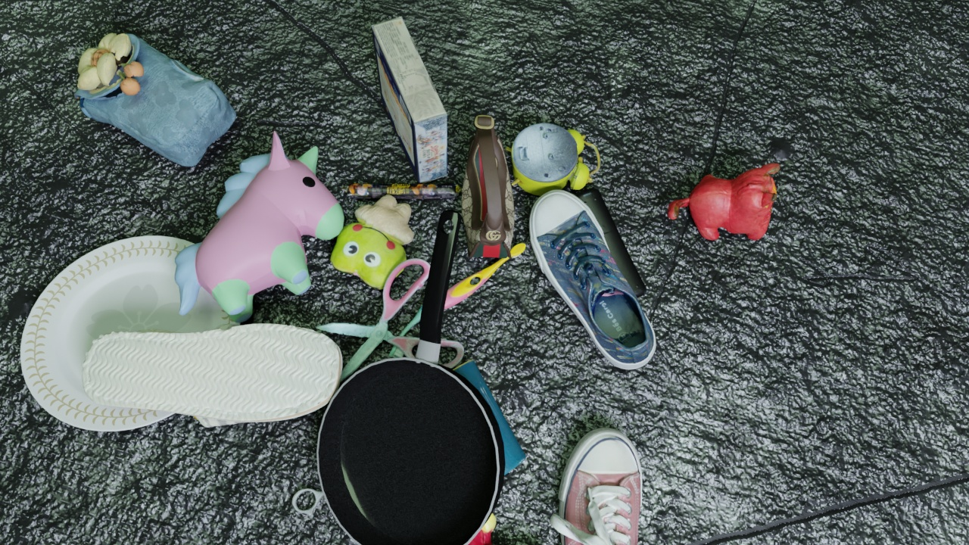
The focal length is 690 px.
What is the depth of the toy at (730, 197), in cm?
83.9
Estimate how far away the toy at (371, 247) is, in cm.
84.1
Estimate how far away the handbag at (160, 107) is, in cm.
85.9
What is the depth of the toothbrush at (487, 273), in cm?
84.3
